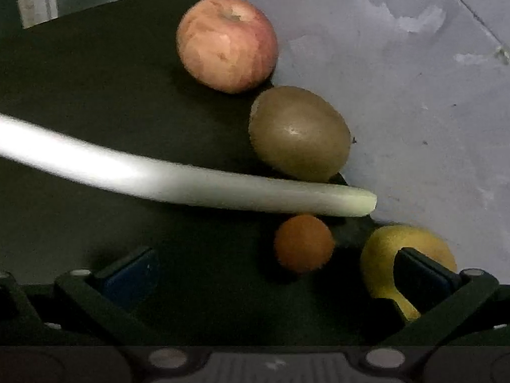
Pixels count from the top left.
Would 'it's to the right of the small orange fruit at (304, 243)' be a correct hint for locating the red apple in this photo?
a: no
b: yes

a

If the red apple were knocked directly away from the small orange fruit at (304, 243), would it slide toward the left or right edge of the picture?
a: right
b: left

b

